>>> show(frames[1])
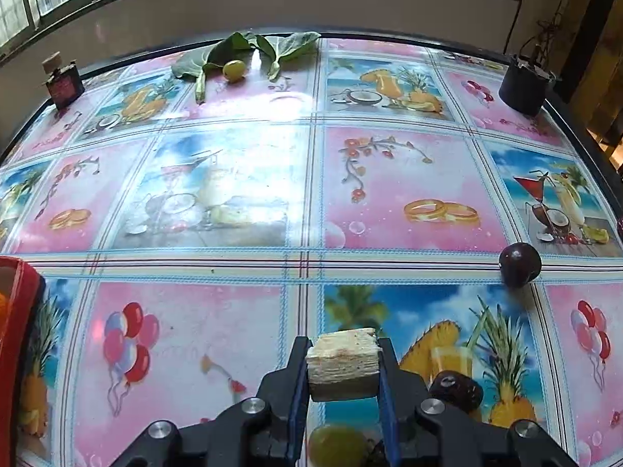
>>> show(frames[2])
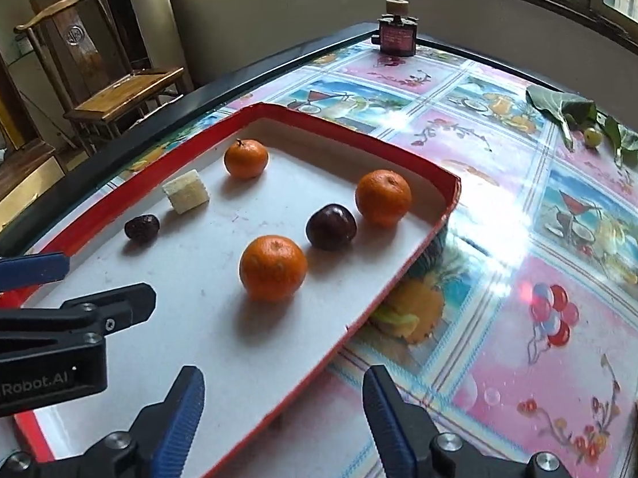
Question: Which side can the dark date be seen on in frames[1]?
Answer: right

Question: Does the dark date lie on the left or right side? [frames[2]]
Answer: left

